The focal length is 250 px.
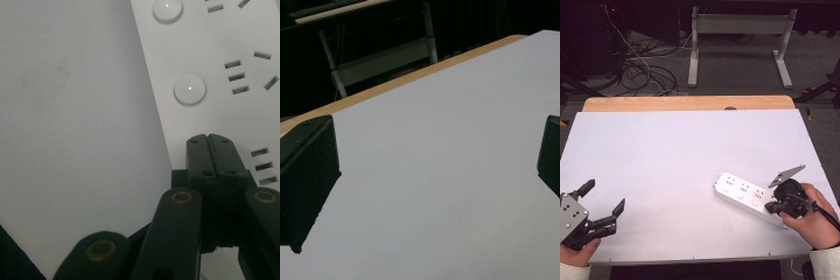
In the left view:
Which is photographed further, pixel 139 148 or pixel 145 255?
pixel 139 148

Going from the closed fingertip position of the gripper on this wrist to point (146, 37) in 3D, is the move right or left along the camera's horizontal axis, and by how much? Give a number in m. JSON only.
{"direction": "left", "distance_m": 0.023}

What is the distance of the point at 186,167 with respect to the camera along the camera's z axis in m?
0.090

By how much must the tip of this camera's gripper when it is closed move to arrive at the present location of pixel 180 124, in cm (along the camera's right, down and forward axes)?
(-0.8, -1.4, 0.3)

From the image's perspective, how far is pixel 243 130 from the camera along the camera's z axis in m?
0.106

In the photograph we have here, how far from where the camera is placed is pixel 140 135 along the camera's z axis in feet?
0.486

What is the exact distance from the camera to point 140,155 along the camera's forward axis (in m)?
0.147

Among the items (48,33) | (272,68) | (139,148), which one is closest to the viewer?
(272,68)

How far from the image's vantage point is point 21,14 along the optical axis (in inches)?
6.84

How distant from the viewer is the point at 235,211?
71mm

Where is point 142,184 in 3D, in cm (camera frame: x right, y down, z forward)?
(0.2, 2.5, 14.4)

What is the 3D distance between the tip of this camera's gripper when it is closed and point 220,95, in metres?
0.028

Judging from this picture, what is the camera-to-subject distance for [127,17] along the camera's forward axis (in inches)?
6.29

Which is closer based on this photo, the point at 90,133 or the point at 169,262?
the point at 169,262

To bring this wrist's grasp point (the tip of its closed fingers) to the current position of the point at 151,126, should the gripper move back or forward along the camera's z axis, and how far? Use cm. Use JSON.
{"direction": "forward", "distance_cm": 3.8}

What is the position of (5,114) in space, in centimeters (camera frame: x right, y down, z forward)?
(-8.0, -1.5, 16.6)

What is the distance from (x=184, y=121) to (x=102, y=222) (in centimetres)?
7.6

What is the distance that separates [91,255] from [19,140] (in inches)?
4.88

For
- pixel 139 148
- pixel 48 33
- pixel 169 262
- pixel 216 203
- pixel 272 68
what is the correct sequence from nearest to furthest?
pixel 169 262
pixel 216 203
pixel 272 68
pixel 139 148
pixel 48 33

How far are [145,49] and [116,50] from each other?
42 mm

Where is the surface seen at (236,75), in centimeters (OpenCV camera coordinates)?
(4.4, -2.9, 11.0)

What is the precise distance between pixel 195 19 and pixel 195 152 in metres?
0.070

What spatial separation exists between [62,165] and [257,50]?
12.1 centimetres

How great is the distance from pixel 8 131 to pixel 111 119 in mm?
62

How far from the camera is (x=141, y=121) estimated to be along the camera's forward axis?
0.149m

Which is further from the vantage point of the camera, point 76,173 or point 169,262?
point 76,173

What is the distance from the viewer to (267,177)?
10.1cm
